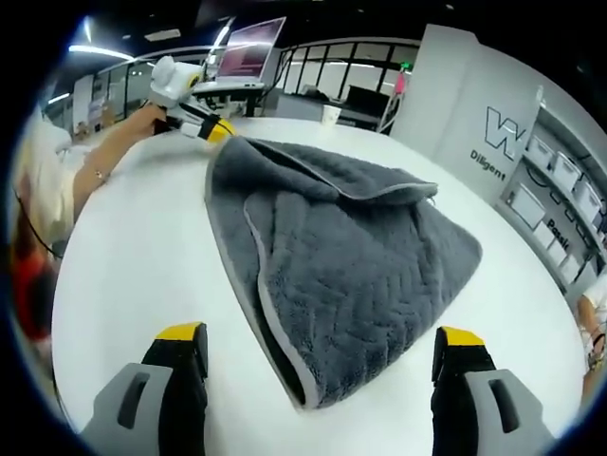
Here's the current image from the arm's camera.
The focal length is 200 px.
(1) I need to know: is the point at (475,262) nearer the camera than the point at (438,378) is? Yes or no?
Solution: No
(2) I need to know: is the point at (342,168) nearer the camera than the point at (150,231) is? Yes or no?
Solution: No
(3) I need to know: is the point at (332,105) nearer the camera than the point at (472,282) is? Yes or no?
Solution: No
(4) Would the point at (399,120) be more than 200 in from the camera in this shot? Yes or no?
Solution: No
